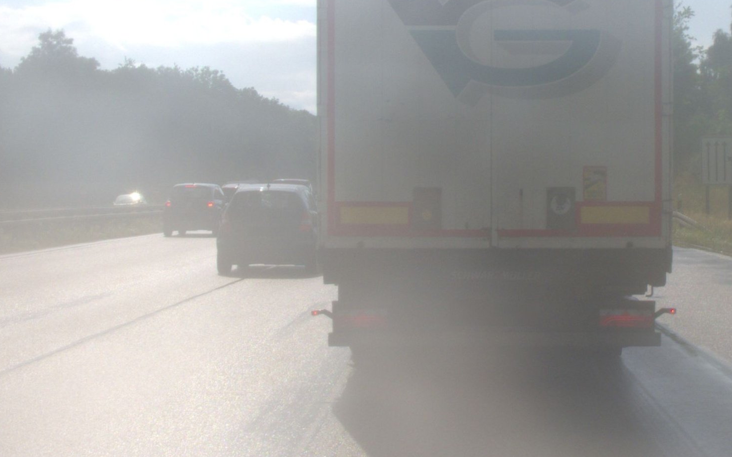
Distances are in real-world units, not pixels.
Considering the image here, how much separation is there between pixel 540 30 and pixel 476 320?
2.12 meters

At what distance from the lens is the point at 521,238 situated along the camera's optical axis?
11945 millimetres

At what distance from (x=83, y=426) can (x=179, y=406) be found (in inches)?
46.4

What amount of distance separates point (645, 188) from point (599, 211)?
1.46 feet

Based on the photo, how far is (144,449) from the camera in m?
9.84

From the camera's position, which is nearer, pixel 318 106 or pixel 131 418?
pixel 131 418

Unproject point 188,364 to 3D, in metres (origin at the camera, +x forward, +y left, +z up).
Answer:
(14.03, 1.46, -1.11)

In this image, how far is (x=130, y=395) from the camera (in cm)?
1199

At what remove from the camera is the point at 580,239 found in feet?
39.1

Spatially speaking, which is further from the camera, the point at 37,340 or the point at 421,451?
the point at 37,340

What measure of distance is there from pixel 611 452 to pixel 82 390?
4577 millimetres

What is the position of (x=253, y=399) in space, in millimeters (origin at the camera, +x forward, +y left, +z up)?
(12182, 805, -1213)

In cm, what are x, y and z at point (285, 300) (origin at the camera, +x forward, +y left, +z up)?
(1187, 56, -50)

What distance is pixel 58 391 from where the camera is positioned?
12.7 metres

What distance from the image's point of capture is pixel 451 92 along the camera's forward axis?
39.4ft

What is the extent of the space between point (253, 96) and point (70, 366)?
3.53 m

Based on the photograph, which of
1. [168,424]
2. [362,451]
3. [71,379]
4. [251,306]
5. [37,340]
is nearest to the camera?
[362,451]

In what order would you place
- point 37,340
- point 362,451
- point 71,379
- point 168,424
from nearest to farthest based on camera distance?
point 362,451, point 168,424, point 71,379, point 37,340

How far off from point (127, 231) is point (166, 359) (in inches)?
1414

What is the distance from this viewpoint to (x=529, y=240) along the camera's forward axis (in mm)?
11885

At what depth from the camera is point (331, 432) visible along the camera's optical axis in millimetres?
11842

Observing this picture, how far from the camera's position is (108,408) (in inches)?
444

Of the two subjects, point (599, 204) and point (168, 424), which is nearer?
point (168, 424)
